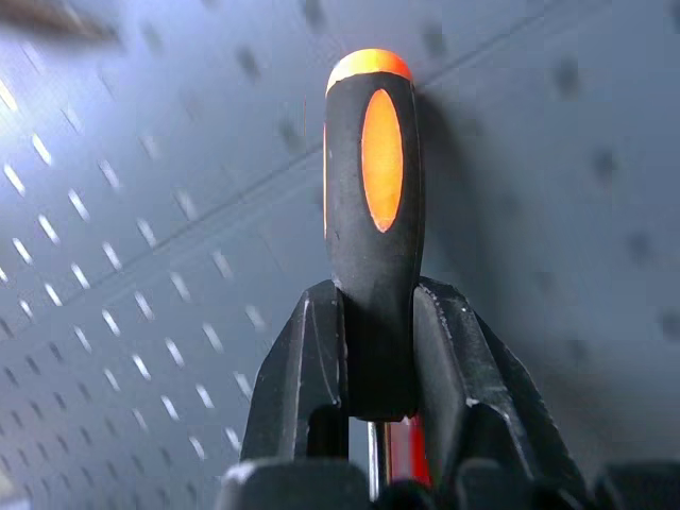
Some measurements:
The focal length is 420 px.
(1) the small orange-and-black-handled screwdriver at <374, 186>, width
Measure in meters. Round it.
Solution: 0.02
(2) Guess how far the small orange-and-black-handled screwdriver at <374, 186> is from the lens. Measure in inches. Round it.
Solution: 3
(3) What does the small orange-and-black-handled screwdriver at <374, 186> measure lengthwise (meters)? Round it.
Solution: 0.08
